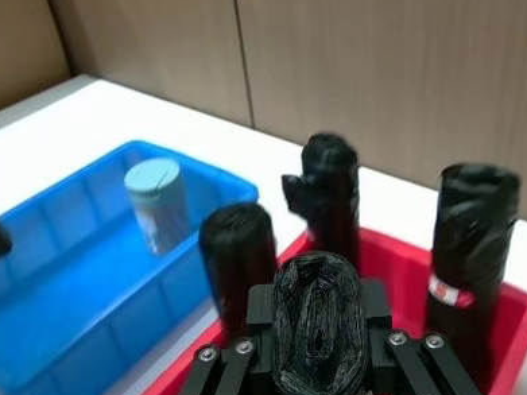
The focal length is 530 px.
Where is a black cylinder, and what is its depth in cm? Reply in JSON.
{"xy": [236, 237], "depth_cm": 27.6}
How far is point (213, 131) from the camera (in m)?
0.69
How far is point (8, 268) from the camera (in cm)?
46.5
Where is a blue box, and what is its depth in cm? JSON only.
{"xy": [54, 318], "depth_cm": 44.4}
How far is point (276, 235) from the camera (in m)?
0.53
